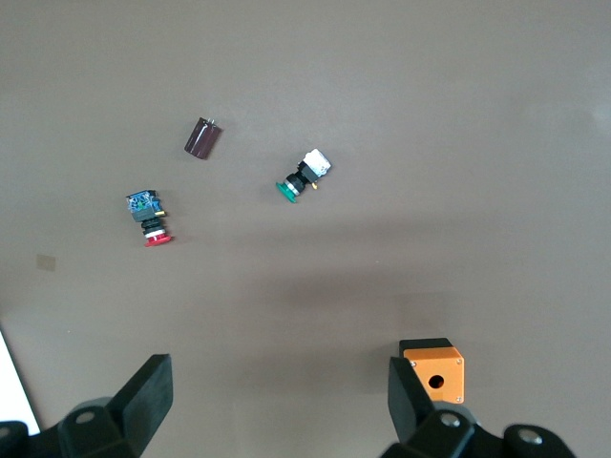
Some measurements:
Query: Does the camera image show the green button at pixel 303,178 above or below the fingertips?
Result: above
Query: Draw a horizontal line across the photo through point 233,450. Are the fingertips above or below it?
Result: above
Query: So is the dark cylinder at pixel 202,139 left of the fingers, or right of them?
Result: left
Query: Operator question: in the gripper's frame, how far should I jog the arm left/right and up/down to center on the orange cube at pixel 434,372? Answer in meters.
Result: right by 0.194 m and down by 0.182 m
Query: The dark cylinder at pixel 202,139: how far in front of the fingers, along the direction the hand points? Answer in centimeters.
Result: 36.9 cm
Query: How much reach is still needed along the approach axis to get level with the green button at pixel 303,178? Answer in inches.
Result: 14.5 in
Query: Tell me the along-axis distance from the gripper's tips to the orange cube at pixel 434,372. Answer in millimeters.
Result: 336 mm
